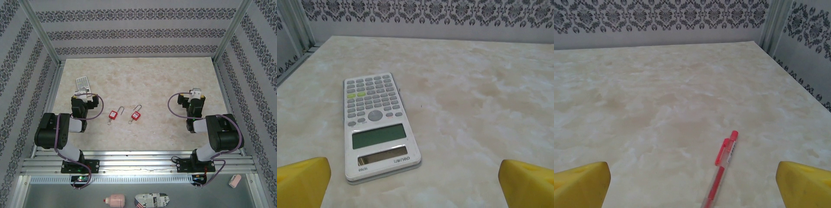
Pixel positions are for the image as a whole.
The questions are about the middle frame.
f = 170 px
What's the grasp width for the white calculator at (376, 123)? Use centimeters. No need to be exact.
8 centimeters

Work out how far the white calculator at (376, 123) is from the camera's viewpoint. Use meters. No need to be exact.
0.21 meters

